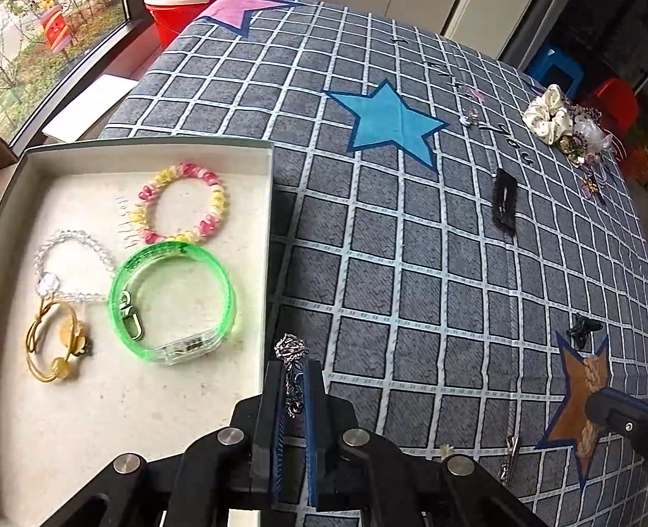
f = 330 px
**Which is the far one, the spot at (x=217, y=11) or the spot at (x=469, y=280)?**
The spot at (x=217, y=11), I'd say.

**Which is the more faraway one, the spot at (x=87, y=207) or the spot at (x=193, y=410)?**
That's the spot at (x=87, y=207).

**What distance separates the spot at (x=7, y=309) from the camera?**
It's about 15.9 cm away.

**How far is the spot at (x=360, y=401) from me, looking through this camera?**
About 19.5 cm from the camera.

